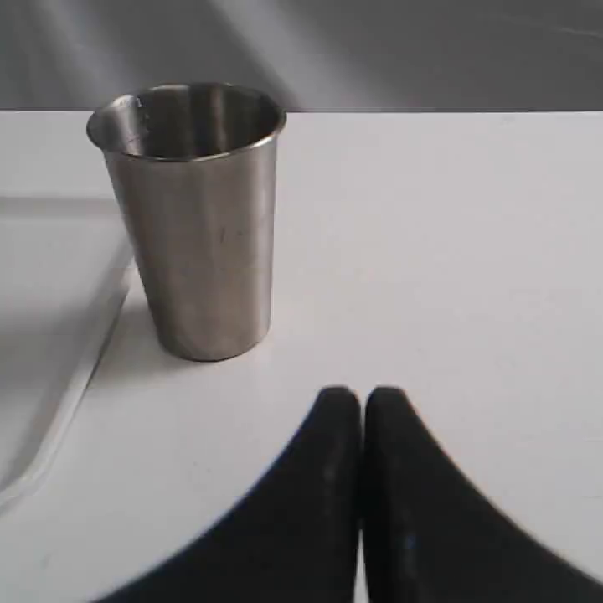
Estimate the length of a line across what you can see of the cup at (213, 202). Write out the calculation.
Real span ≈ 13.5 cm
Opposite edges: (172, 84), (261, 339)
Span in pixels = sqrt((261 - 172)^2 + (339 - 84)^2) = 270 px
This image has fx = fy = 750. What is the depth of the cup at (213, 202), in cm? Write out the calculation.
Distance = focal length * real span / span in pixels = 750 * 13.5 / 270 = 37.5 cm
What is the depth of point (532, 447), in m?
0.341
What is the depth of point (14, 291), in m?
0.424
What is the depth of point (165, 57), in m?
0.886
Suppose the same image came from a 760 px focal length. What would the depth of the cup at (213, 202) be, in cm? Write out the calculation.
Distance = focal length * real span / span in pixels = 760 * 13.5 / 270 = 38.0 cm
